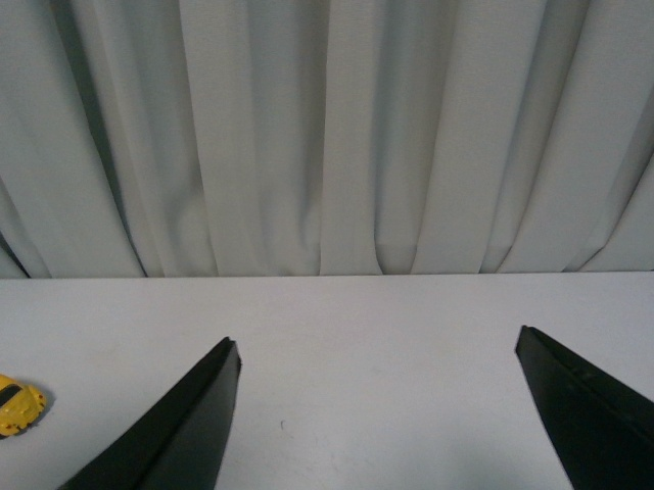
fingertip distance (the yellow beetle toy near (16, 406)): 41.0 centimetres
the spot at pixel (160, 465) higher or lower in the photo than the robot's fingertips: lower
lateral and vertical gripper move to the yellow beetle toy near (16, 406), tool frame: 29.0 centimetres left / 23.7 centimetres down
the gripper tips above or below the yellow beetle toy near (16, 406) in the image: above
